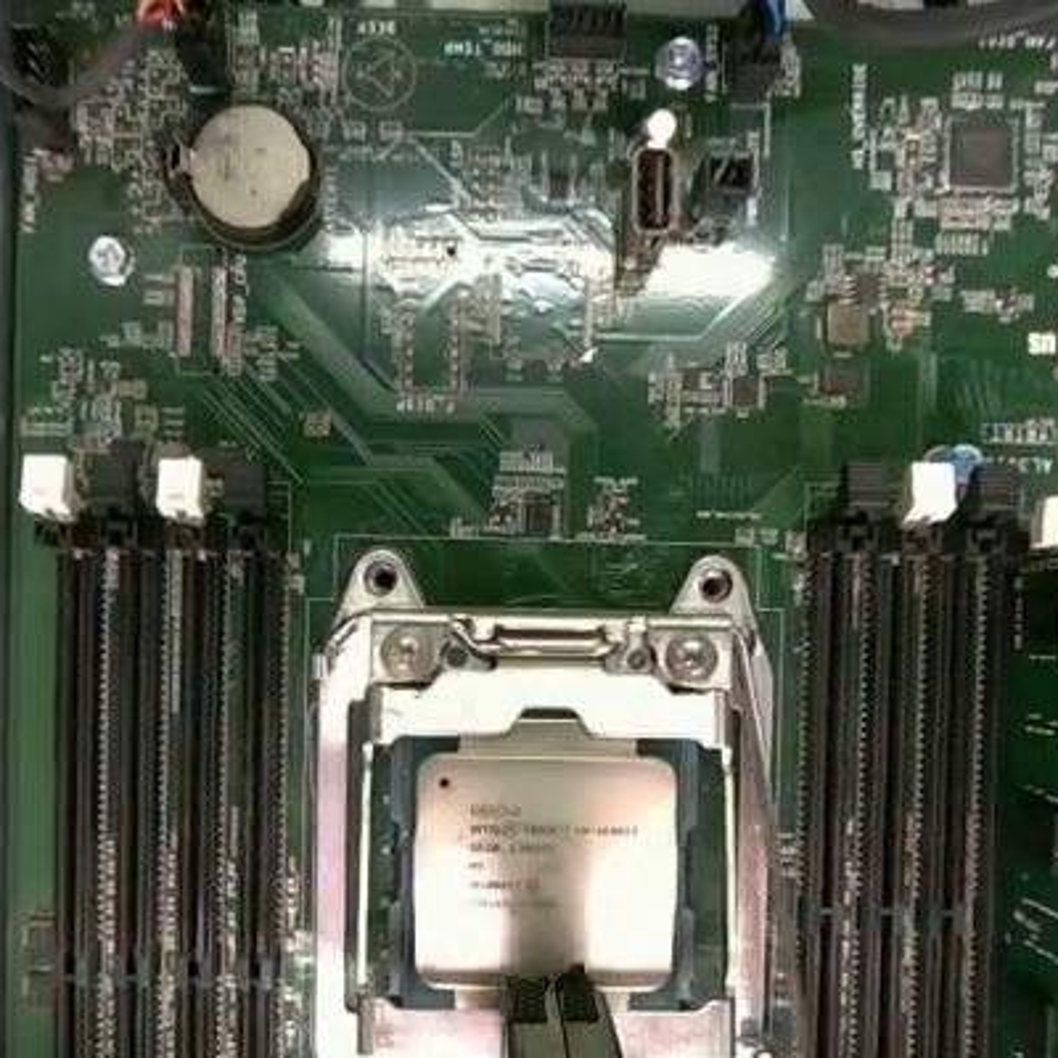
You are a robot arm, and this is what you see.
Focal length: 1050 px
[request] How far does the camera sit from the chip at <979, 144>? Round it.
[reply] 7 inches
